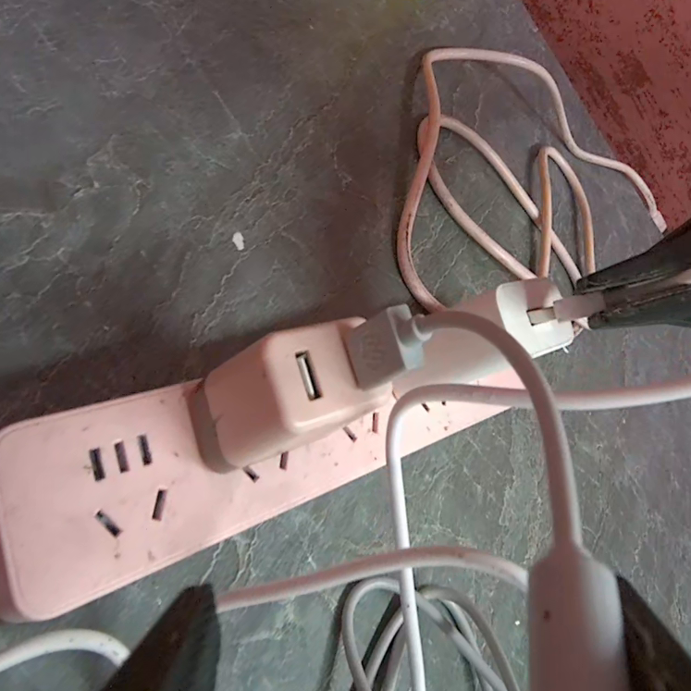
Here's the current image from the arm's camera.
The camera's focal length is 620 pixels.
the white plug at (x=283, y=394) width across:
27 millimeters
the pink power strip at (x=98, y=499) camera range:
160 millimeters
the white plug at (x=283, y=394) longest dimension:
49 millimeters
